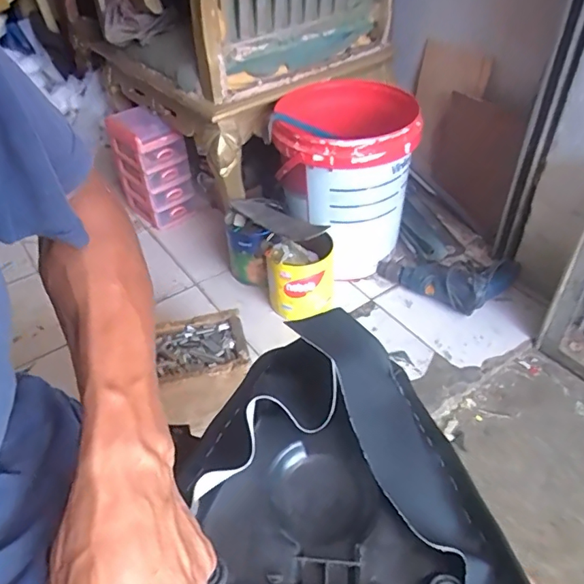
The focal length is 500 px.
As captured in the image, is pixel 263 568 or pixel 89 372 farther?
pixel 263 568

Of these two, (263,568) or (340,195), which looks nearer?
(263,568)

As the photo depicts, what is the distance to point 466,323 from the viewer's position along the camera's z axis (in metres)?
1.081

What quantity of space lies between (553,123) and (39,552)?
1038 millimetres

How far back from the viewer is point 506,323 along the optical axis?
109.9 cm

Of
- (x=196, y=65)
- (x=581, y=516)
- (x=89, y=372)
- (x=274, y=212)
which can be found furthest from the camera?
(x=274, y=212)

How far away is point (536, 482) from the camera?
0.838 m

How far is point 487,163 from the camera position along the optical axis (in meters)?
1.094

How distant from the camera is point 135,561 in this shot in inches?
10.56

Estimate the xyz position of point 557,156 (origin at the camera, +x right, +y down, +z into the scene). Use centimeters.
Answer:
(52.9, -26.9, 99.9)

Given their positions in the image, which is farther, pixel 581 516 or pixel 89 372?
pixel 581 516

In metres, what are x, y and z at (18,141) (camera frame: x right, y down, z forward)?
(-0.149, -0.082, 0.274)

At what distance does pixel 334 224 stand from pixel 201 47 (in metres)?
0.440

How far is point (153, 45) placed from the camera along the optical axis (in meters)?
1.140

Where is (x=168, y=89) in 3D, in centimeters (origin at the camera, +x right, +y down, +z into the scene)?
(-27.9, -45.7, 113.5)

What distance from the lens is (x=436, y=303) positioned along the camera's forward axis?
1114 millimetres

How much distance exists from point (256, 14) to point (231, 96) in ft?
0.555

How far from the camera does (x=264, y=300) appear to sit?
3.785 ft

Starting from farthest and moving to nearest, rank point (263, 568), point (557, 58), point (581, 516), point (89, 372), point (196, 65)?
point (196, 65) → point (557, 58) → point (581, 516) → point (263, 568) → point (89, 372)

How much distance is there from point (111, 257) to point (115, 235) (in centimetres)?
2.4

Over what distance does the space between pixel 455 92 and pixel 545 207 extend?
1.173 feet

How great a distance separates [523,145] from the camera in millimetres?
1011

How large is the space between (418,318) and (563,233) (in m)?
0.337
